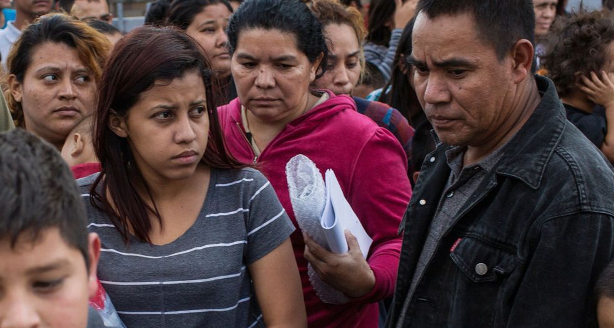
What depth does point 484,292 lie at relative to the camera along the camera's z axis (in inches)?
99.9

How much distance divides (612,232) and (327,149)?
4.21 ft

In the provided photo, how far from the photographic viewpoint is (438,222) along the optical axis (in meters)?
2.80

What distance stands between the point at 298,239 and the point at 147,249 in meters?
0.73

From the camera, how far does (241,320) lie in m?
2.95

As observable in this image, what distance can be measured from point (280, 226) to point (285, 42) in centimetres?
92

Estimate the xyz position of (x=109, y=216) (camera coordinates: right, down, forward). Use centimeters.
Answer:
(-58, 15, 285)

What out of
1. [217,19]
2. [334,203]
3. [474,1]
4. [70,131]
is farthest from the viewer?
[217,19]

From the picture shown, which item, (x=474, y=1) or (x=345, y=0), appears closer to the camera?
(x=474, y=1)

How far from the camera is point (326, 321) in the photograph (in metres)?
3.35

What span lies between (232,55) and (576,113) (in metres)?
1.54

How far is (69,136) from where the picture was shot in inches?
149

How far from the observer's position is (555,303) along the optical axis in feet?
7.86

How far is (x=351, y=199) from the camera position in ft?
11.4

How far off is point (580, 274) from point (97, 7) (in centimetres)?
536

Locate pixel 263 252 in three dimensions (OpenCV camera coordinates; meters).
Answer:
(-0.13, 0.26, 2.88)

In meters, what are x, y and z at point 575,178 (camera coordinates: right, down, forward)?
(0.63, 0.04, 2.44)

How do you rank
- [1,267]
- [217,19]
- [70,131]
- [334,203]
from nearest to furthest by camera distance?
[1,267]
[334,203]
[70,131]
[217,19]

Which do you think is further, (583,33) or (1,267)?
(583,33)

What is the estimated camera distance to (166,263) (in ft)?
9.11

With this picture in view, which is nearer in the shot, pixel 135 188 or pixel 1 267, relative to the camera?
pixel 1 267

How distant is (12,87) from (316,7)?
1.78m

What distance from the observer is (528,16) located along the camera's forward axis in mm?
2702
